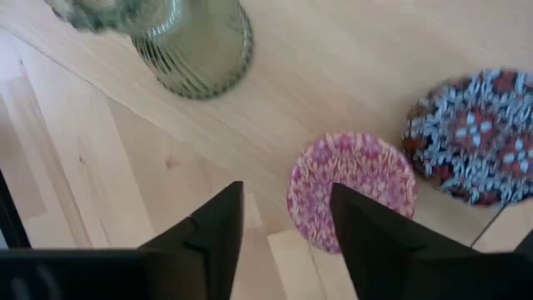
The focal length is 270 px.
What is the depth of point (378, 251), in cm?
7.2
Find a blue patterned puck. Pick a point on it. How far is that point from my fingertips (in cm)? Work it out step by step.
Where the fingertips would meet: at (292, 195), depth ≈ 10.9 cm
Blue patterned puck: at (475, 132), depth ≈ 11.9 cm
Ahead = object depth - fingertip depth = 11.9 - 10.9 = 1.0 cm
Right of the fingertips ≈ 8.2 cm
Down from the fingertips ≈ -2.6 cm
Total distance = sqrt(ahead^2 + right^2 + down^2) = sqrt(1.0^2 + 8.2^2 + (-2.6)^2) = 8.7 cm
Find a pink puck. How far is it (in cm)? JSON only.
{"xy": [360, 167], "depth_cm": 13.1}
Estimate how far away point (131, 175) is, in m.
0.35
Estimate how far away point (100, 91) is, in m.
0.18
